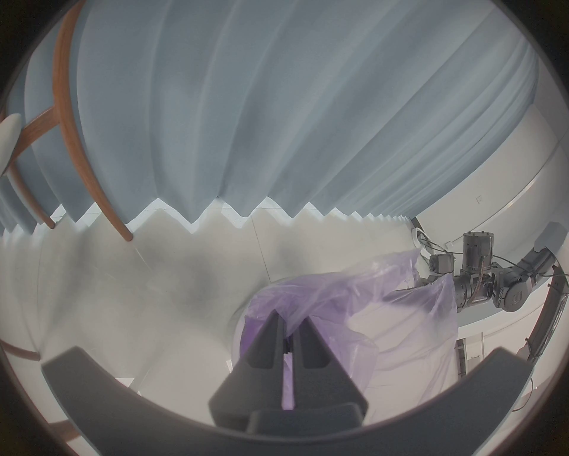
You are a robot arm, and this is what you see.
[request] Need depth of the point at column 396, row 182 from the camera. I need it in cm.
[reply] 69.9 centimeters
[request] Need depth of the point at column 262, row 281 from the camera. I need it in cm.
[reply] 47.1 centimeters
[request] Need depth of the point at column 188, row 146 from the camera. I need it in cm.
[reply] 22.7 centimeters
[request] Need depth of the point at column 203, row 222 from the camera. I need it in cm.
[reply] 47.0 centimeters
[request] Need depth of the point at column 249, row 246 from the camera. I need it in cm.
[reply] 51.1 centimeters
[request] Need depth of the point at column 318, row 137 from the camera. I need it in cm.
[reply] 39.3 centimeters
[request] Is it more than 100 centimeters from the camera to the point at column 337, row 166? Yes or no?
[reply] No
